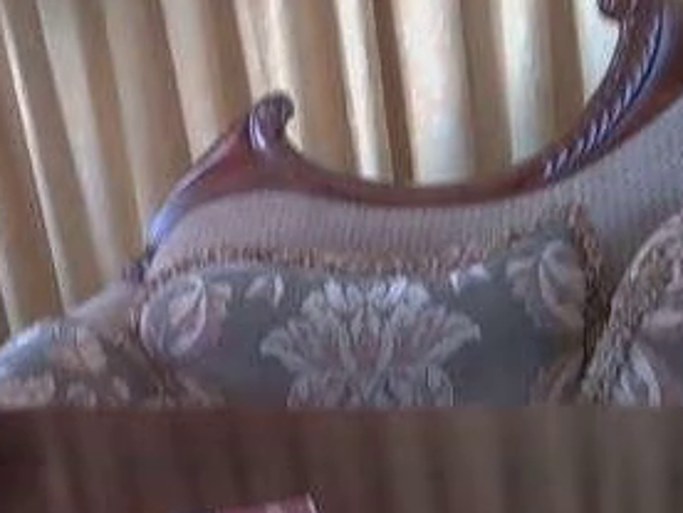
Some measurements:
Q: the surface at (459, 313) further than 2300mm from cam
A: no
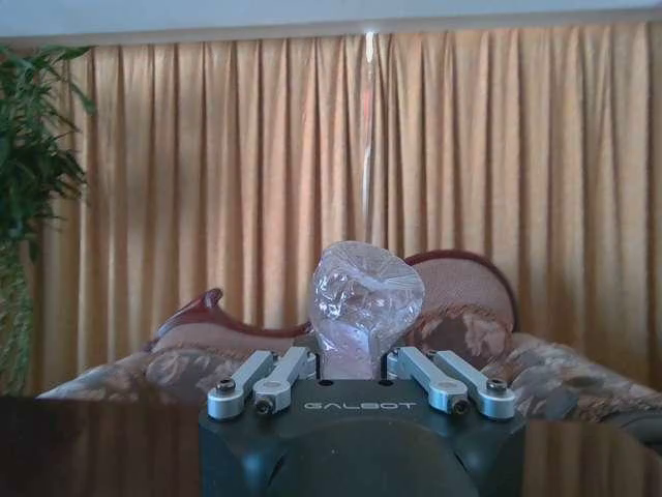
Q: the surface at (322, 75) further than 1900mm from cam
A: yes
